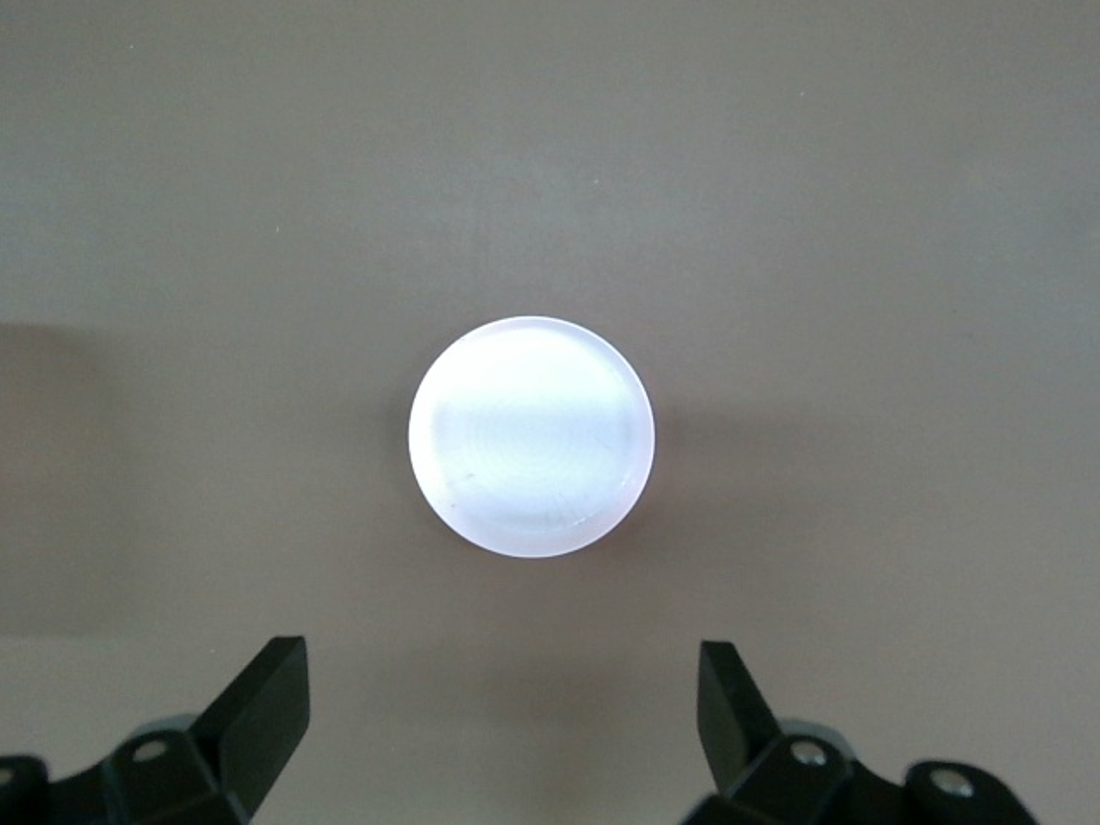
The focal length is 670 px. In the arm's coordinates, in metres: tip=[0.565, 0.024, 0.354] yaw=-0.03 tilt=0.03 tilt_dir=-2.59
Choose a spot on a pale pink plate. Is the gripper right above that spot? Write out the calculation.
Pale pink plate: at (531, 435)
Going straight down, the gripper lands at: (545, 432)
Offset right in the picture ≈ -0.010 m
Offset up in the picture ≈ -0.002 m
Picture right, in the arm's axes = (cos(yaw), sin(yaw)) = (cos(-0.03), sin(-0.03)) = (1.000, -0.030)
Picture up, in the arm's axes = (-sin(yaw), cos(yaw)) = (0.030, 1.000)
Move = offset right × picture right + offset up × picture up = -0.010 × (1.000, -0.030) + (-0.002) × (0.030, 1.000) = (-0.010, -0.002) m
Target = tip + move = (0.565, 0.024) + (-0.010, -0.002) = (0.555, 0.022) m
Distance to move = √((-0.010)² + (-0.002)²) = 0.010 m
Lined up (within 0.02 m)? 0.010 < 0.02, so yes
